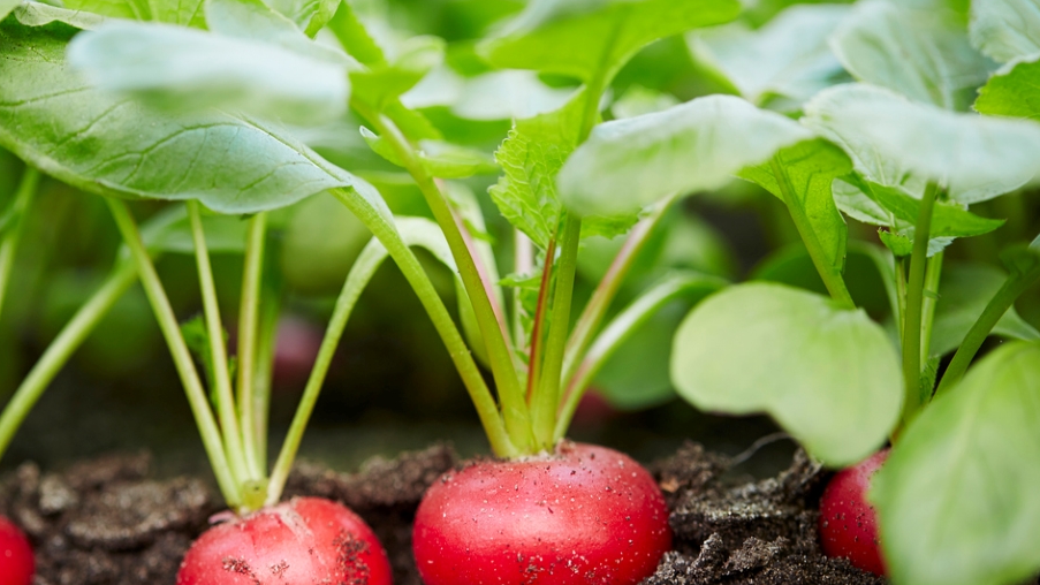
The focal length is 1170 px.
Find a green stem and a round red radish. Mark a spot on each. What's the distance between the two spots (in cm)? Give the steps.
Green stem: at (475, 291), depth ≈ 15.9 cm
Round red radish: at (539, 537), depth ≈ 15.5 cm
Difference across the image ≈ 3.4 cm
Depth difference = 15.9 − 15.5 = 0.4 cm
Distance = √(difference across the image² + depth difference²) = √(3.4² + 0.4²) = 3.4 cm
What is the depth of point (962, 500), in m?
0.117
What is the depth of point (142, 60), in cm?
11.3
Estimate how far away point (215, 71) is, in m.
0.111
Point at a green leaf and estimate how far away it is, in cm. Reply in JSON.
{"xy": [128, 135], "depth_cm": 15.3}
